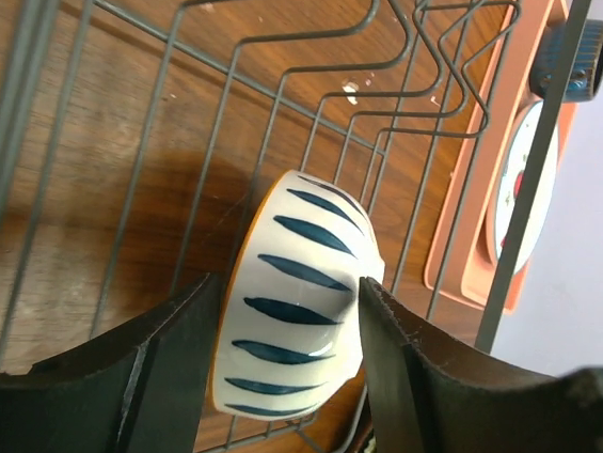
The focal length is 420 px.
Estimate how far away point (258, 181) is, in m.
0.24
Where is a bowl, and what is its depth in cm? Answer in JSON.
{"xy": [292, 300], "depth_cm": 13.8}
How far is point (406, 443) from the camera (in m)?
0.08
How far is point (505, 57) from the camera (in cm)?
40.9
